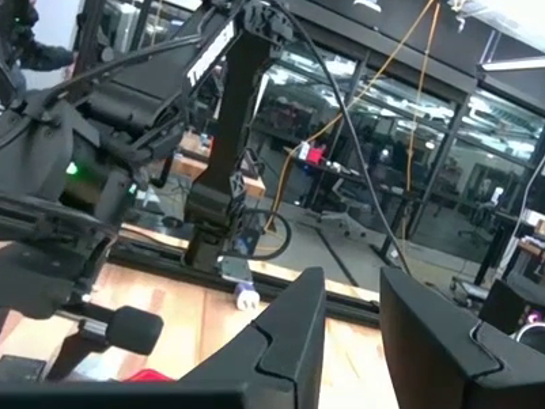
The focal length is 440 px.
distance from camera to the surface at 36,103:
0.31 m
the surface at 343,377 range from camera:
0.56 m
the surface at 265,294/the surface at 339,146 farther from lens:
The surface at 339,146
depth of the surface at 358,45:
4.37 m
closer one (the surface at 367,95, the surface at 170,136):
The surface at 170,136
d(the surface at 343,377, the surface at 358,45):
4.29 m
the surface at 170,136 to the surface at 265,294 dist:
0.39 m
